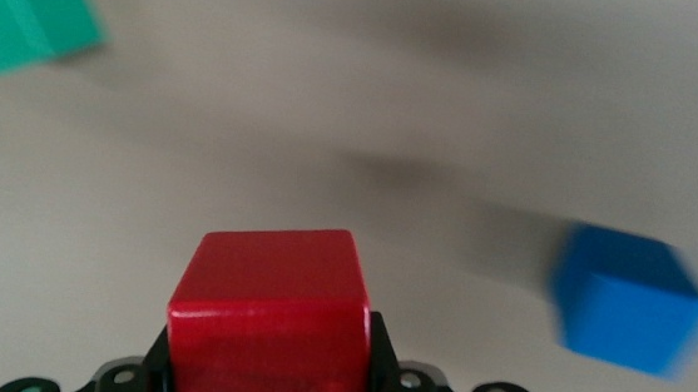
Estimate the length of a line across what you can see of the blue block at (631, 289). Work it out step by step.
Physical size ~ 6.6 cm
Opposite edges: (611, 361), (647, 238)
Size in the image = sqrt((647 - 611)**2 + (361 - 238)**2) = 128 px
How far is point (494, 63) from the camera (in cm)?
24.3
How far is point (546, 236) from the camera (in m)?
0.273
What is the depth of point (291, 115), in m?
0.285
